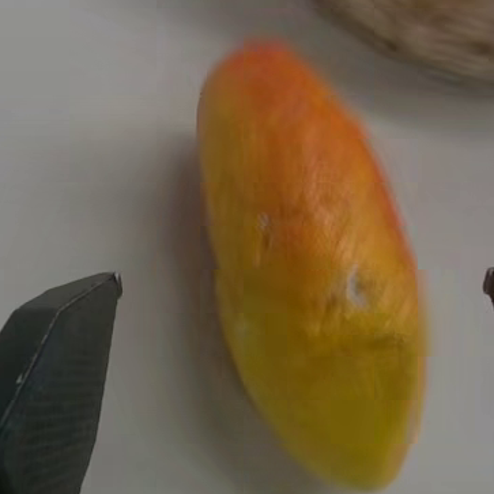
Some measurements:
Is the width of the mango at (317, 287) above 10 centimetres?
No
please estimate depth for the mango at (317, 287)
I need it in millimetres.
~113 millimetres
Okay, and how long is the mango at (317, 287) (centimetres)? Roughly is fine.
~11 centimetres
